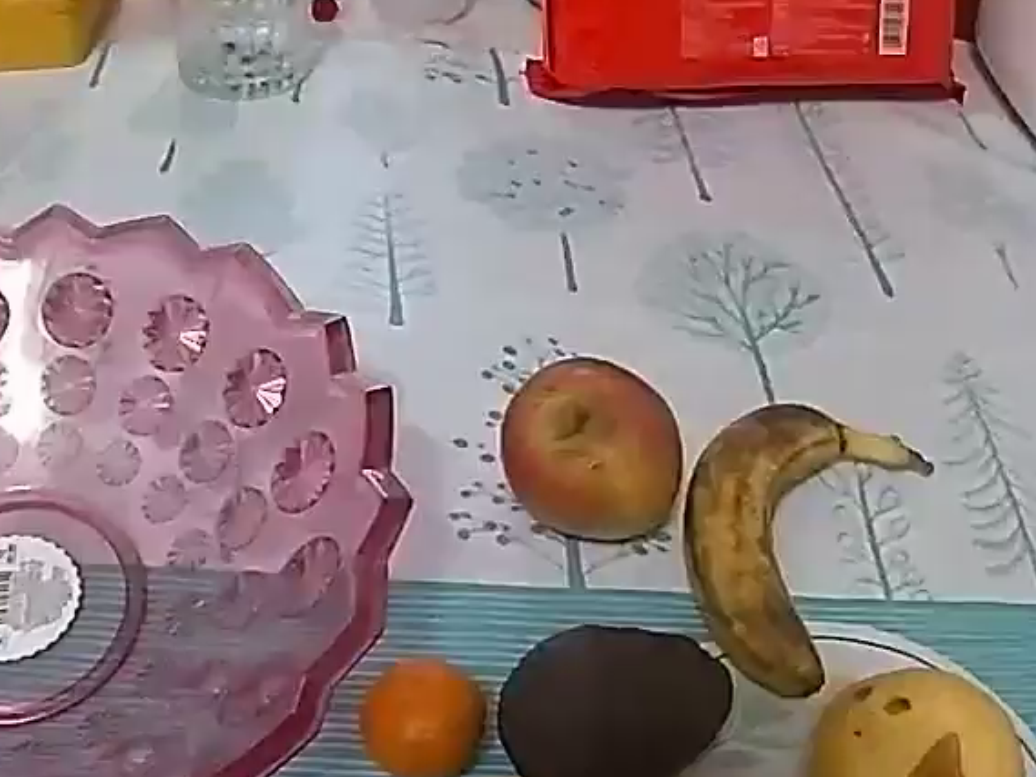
If the apple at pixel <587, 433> is to end up where the banana is now, must it go left or right in the camera view?
Answer:
right
If this photo were flipped top-to-bottom, on which side of centre would the pink faceted plastic bowl at pixel <11, 555> be: left or right?
Answer:
left
Which direction, right or left, is a sideways-moving arm going if it passes over the apple before the banana?
Answer:
right
Should the robot plan a narrower path for the pink faceted plastic bowl at pixel <11, 555> than for the apple?
Answer:
no
Suppose you trimmed away the left half of the picture. Would most of the pink faceted plastic bowl at pixel <11, 555> remain?
Answer:
no
Would placing the pink faceted plastic bowl at pixel <11, 555> require less free space than placing the apple?
Answer:
no
